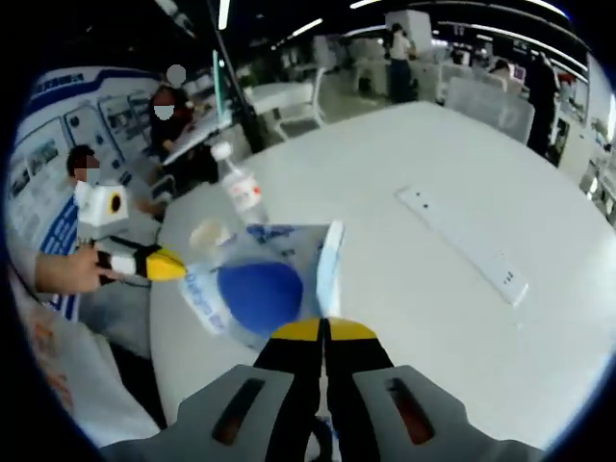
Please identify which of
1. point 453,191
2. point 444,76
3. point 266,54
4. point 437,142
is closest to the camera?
point 453,191

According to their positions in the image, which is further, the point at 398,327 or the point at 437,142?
the point at 437,142

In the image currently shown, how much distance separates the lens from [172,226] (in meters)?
0.48

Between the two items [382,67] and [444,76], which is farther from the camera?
[382,67]

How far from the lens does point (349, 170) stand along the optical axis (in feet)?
1.50

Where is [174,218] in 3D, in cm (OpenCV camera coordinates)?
(-44.4, -1.8, 51.2)

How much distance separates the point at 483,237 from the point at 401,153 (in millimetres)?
299

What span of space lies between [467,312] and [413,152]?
0.41m

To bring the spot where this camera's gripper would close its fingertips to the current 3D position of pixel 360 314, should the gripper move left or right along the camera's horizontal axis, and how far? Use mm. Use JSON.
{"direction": "right", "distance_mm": 41}

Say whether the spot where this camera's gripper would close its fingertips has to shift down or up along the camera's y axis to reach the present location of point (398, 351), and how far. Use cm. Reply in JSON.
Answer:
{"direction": "down", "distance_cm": 9.5}

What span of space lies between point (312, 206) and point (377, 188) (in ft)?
0.45

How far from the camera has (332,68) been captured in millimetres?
3652

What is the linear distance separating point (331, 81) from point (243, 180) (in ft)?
15.79

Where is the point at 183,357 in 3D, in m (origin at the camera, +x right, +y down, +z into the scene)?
(-0.225, 0.219, 0.226)

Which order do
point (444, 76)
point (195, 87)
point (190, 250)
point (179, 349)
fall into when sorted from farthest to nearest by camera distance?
point (195, 87)
point (444, 76)
point (190, 250)
point (179, 349)

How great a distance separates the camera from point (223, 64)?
47.4 cm

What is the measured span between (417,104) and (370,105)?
2.78m

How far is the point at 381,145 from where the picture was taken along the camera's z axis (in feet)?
1.69

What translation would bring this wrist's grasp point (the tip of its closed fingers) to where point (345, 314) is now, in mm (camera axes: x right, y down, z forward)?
(22, 60, 118)

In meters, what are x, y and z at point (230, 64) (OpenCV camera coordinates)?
(-0.313, -0.563, 0.501)

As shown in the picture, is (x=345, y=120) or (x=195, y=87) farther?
(x=195, y=87)

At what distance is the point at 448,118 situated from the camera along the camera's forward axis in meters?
0.60

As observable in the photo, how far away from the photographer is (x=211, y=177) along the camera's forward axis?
1.958 ft

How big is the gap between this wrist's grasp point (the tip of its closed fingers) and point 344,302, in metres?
0.14

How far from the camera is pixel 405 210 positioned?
0.34 metres

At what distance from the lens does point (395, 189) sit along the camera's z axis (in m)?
0.38

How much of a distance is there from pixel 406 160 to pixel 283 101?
1.75 m
